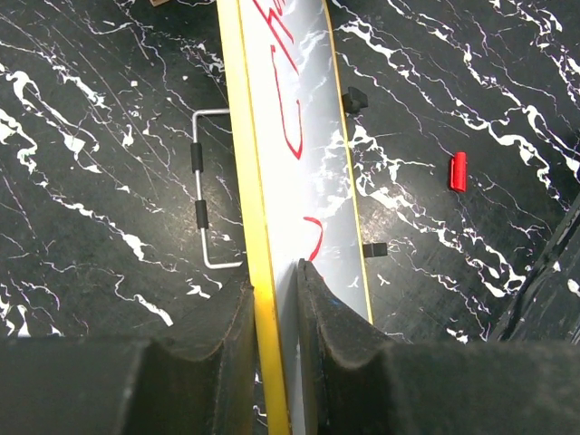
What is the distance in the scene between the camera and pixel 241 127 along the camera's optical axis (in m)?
0.121

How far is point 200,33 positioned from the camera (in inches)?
15.37

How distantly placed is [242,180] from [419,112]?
1.167 feet

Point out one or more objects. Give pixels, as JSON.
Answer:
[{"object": "metal wire stand", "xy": [200, 195]}]

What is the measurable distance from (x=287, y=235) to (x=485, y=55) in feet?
1.387

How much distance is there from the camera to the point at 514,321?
42.2 centimetres

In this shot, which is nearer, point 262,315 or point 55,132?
point 262,315

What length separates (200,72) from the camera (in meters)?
0.386

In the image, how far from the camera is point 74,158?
0.358 metres

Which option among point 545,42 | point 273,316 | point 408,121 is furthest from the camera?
point 545,42

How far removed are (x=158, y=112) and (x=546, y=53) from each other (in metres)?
0.447

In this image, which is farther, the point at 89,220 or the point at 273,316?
the point at 89,220

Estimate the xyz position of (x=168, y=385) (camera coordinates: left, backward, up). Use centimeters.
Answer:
(1.3, -4.2, -1.8)

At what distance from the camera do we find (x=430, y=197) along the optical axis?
418 mm

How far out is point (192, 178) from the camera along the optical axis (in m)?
0.375

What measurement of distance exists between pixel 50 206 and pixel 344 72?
1.039ft

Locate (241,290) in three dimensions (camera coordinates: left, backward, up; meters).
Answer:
(0.014, -0.111, -0.021)

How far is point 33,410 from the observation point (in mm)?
35
